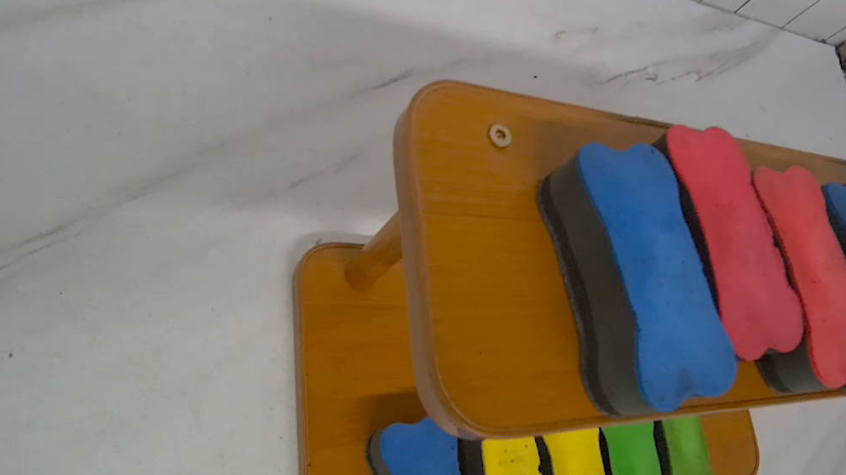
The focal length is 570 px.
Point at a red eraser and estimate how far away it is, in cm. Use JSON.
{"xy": [759, 305], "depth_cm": 17.2}
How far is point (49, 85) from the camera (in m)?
0.258
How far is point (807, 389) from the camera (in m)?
0.188
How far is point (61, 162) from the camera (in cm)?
25.0
